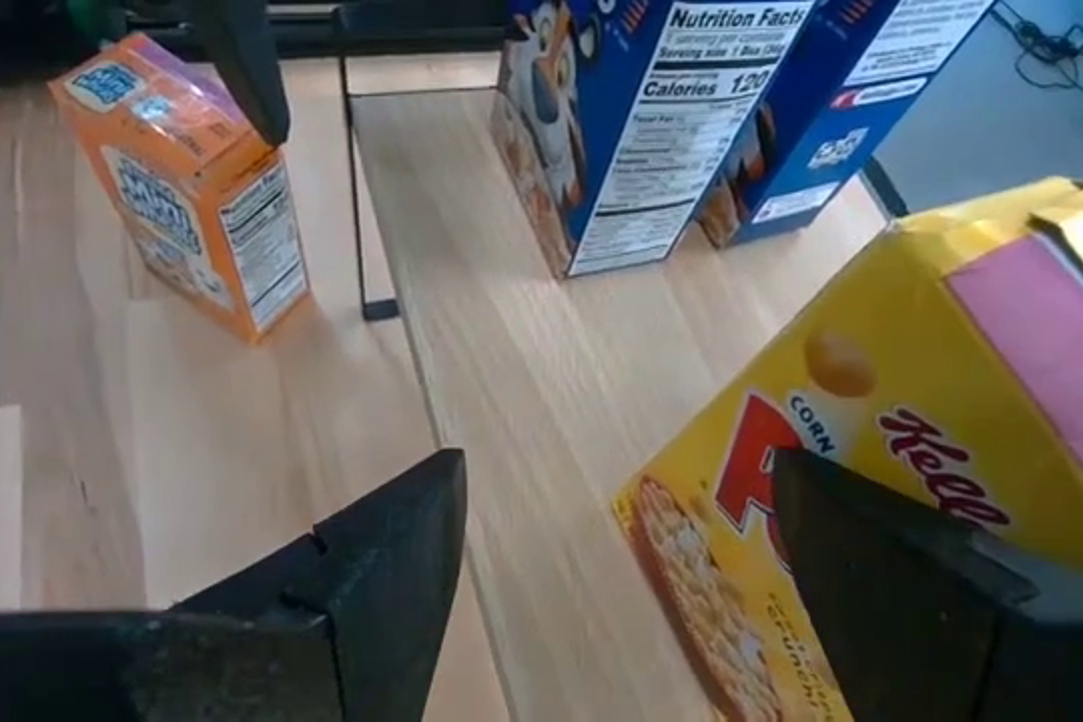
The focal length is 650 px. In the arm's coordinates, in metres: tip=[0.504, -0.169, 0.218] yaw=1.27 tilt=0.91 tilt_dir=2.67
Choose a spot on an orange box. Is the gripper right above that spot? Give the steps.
Orange box: at (183, 181)
Spot straight below the gripper: (547, 570)
Gap right in the picture ≈ -0.135 m
Gap up in the picture ≈ 0.140 m
Picture right, in the arm's axes = (cos(yaw), sin(yaw)) = (cos(1.27), sin(1.27)) = (0.296, 0.955)
Picture up, in the arm's axes = (-sin(yaw), cos(yaw)) = (-0.955, 0.296)
Move = gap right × picture right + gap up × picture up = -0.135 × (0.296, 0.955) + 0.140 × (-0.955, 0.296) = (-0.174, -0.087) m
Target = tip + move = (0.504, -0.169) + (-0.174, -0.087) = (0.330, -0.256) m
Length of the move = √((-0.174)² + (-0.087)²) = 0.195 m
Lined up (within 0.02 m)? 0.195 ≥ 0.02, so no
